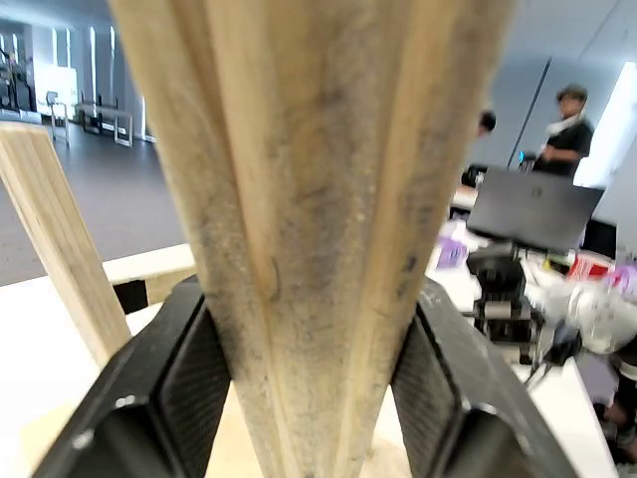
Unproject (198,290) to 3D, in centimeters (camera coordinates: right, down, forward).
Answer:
(-2.8, 0.8, 7.0)

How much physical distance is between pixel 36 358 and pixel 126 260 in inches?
9.14

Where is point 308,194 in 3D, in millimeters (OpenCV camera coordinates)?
(-2, -10, 48)

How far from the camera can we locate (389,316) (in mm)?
60

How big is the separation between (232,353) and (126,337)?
0.527ft

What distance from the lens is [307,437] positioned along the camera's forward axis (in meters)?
0.084

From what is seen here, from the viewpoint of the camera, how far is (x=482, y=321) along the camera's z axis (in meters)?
0.265

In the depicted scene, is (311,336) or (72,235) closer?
(311,336)

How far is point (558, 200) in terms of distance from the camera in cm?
95.6

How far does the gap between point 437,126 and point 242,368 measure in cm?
6.4

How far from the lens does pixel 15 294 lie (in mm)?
367

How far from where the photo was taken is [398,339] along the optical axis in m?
0.064

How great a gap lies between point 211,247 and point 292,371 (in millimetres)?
35

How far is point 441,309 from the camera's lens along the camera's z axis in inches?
2.57

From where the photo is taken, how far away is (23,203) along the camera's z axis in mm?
148

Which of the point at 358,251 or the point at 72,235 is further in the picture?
the point at 72,235

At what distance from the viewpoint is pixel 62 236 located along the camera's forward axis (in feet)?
0.509

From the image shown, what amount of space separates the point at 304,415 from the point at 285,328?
0.031m

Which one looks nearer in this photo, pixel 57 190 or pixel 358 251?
pixel 358 251

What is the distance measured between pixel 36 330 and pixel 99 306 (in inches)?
9.39

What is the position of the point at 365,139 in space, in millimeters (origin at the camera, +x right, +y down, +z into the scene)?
(7, -17, 44)

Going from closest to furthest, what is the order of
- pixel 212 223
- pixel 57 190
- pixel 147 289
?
pixel 212 223 → pixel 57 190 → pixel 147 289

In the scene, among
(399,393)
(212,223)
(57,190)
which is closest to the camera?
(212,223)
